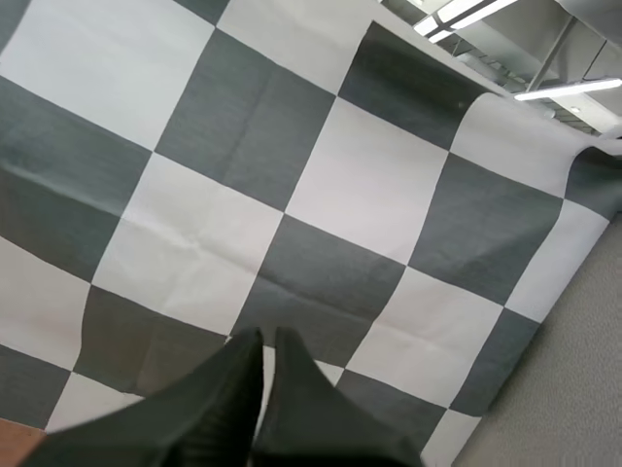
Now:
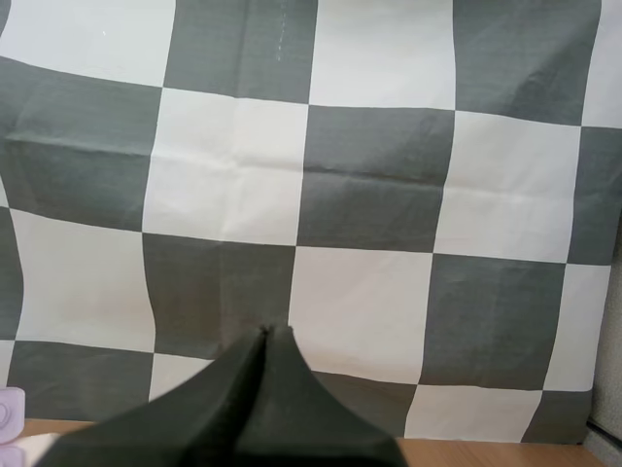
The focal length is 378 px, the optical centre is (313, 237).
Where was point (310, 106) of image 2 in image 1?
[285, 215]
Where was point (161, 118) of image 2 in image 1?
[142, 184]
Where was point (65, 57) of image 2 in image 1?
[64, 94]
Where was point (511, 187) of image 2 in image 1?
[429, 338]
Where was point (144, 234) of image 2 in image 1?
[92, 286]
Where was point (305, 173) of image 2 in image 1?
[258, 278]
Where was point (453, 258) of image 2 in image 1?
[360, 377]
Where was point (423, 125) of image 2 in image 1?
[376, 267]
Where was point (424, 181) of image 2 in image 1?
[358, 314]
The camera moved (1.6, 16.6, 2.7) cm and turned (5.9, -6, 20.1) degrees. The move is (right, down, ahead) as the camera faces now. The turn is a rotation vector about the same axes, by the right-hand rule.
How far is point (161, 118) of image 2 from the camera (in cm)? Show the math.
Same point in image 1: (142, 184)
Lens distortion: small
With the camera's turn undone = (142, 184) rotated by (-5.9, 6, -20.1) degrees = (186, 276)
Disparity in y = 276 - 118 = 158 px
Pixels from centre = 276 - 237 = 39 px
Depth = (focal length * move down - pixels from centre * move ahead) / disparity = (378 * 16.6 - 39 * 2.7) / 158 = (6274.8 - 105.3) / 158 = 6169.5 / 158 = 39.0 cm
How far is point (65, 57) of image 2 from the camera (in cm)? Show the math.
Same point in image 1: (64, 94)
Lens distortion: small
With the camera's turn undone = (64, 94) rotated by (-5.9, 6, -20.1) degrees = (97, 222)
Disparity in y = 222 - 57 = 165 px
Pixels from centre = 222 - 237 = -15 px
Depth = (focal length * move down - pixels from centre * move ahead) / disparity = (378 * 16.6 - (-15) * 2.7) / 165 = (6274.8 - (-40.5)) / 165 = 6315.3 / 165 = 38.3 cm
